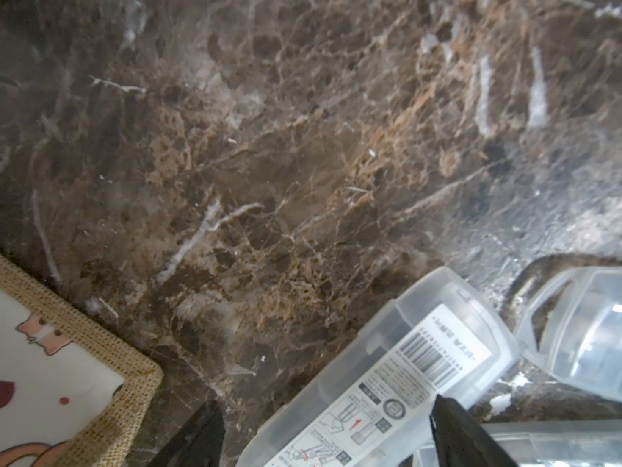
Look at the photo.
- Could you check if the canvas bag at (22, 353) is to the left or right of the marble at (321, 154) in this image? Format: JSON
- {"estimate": "left"}
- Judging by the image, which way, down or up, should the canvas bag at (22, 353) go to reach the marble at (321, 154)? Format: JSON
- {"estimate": "up"}
